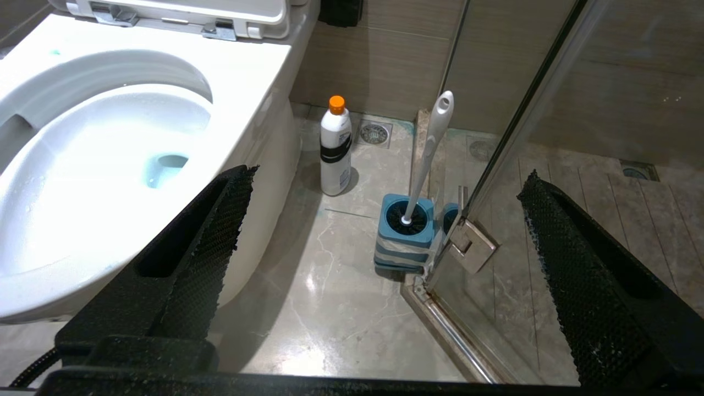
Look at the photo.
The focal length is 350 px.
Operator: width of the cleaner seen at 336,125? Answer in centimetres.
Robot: About 7 cm across.
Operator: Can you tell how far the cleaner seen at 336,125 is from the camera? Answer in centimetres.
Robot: 72 cm, roughly.
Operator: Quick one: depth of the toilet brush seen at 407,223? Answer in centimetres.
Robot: Somewhere near 67 cm.
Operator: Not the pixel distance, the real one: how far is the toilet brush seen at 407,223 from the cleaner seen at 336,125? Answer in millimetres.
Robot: Estimated: 244 mm.
